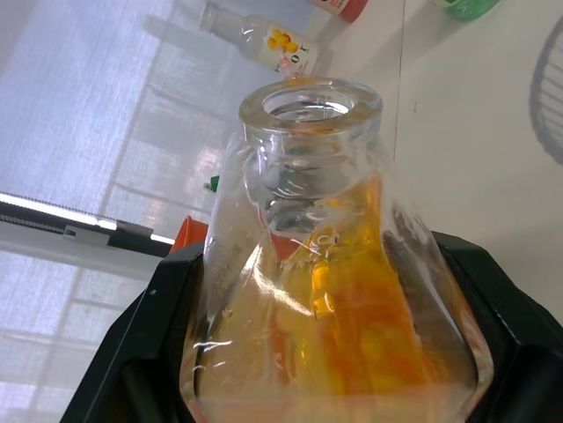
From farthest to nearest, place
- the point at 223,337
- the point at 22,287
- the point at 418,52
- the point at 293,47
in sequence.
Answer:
the point at 22,287 > the point at 293,47 > the point at 418,52 > the point at 223,337

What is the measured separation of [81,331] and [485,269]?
71.4cm

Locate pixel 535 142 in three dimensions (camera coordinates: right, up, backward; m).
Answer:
(0.138, 0.037, -0.186)

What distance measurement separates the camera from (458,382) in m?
0.060

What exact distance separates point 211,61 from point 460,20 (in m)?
0.688

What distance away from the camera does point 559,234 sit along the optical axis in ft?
0.534

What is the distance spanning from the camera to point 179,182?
75.3 centimetres

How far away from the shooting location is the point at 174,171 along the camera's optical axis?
75.5cm

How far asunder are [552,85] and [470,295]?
0.182m

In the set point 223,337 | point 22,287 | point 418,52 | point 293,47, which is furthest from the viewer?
point 22,287

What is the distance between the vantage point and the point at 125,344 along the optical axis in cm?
6.1

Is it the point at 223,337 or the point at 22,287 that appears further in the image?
the point at 22,287

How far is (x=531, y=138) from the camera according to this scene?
0.617 feet

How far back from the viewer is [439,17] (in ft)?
0.989

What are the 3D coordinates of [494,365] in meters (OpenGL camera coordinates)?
(0.038, -0.027, -0.060)

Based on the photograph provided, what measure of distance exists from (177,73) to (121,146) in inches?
8.78

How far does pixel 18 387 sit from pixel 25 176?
14.56 inches

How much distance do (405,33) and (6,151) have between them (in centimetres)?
71.1

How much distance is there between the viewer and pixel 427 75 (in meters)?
0.295

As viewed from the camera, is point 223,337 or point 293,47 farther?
point 293,47

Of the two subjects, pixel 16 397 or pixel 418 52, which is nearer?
pixel 418 52

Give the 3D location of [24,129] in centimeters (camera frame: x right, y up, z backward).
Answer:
(-49.9, 15.5, -66.1)

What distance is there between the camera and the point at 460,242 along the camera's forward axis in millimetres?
77
